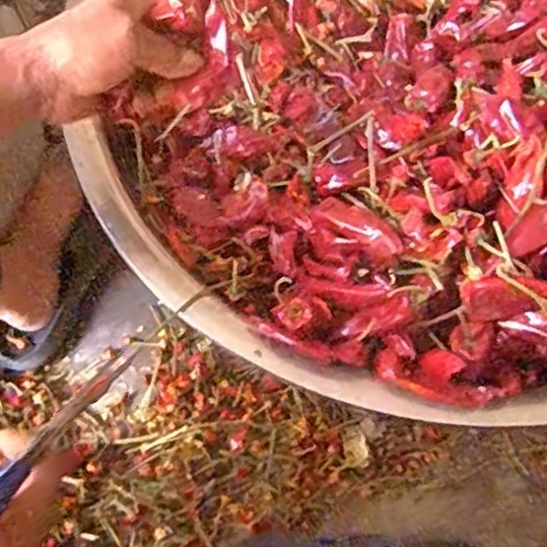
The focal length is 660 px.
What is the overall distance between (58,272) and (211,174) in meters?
0.306

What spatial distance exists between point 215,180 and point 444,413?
267 mm

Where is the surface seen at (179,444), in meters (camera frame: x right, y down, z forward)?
(-0.110, 0.195, 0.763)

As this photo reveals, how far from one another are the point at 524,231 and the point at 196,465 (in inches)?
18.20

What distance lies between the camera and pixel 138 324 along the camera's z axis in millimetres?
819

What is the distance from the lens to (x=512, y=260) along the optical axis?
45.1 cm

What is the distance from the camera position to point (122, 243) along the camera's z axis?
51.5cm

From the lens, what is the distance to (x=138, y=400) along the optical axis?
79.2 cm

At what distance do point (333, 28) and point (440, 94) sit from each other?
158 millimetres

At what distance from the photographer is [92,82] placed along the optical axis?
0.405m

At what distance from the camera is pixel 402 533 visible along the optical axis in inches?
29.04

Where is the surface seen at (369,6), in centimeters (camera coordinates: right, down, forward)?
(9.7, -28.0, 68.5)

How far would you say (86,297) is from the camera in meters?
0.804

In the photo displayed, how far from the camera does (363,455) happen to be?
2.480 ft

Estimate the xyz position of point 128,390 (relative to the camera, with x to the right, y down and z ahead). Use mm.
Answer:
(-178, 140, 797)

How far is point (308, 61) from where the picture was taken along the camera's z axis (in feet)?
2.161

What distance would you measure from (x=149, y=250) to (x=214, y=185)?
0.287 feet

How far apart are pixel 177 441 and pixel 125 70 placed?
0.477 metres
